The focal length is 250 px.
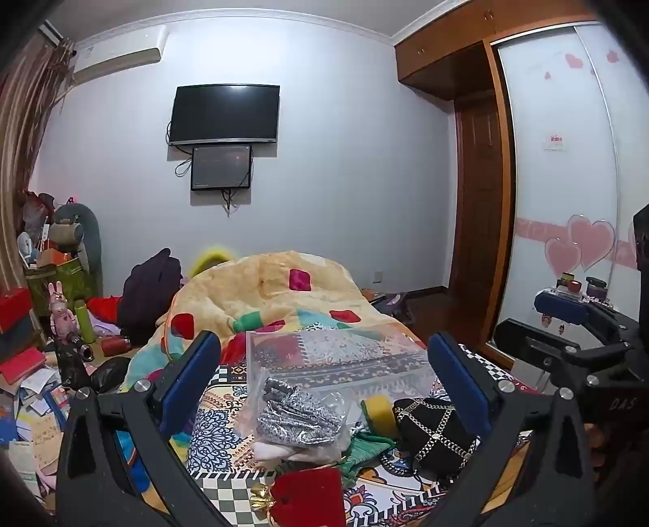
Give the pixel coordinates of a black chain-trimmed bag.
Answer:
(436, 431)

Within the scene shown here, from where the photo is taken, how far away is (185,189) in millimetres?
1409

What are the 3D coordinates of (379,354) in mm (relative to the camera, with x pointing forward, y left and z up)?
(474, -111, -187)

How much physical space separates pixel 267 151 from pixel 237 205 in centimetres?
42.3

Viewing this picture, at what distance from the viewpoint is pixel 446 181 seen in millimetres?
2167

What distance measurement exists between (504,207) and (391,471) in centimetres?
139.0

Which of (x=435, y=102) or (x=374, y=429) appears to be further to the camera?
(x=435, y=102)

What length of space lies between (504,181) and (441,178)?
1146 mm

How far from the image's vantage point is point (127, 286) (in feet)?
2.449

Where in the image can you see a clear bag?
(298,417)

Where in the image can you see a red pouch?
(308, 496)

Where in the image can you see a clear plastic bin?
[336,357]

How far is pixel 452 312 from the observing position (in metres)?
2.032

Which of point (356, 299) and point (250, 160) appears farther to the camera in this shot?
point (250, 160)

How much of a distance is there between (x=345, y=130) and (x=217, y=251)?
50.82 inches

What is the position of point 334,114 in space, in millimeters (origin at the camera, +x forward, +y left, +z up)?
(1644, -69, 1111)

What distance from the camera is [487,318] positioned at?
1.250 metres

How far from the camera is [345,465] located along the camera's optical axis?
0.179 metres

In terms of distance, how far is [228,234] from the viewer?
62.58 inches

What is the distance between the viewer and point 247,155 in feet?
4.731

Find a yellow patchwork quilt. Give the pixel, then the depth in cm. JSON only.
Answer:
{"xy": [276, 295], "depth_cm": 84.5}

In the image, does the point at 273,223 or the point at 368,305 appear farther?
the point at 273,223

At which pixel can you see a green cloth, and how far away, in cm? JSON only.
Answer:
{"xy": [365, 448], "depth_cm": 20.5}
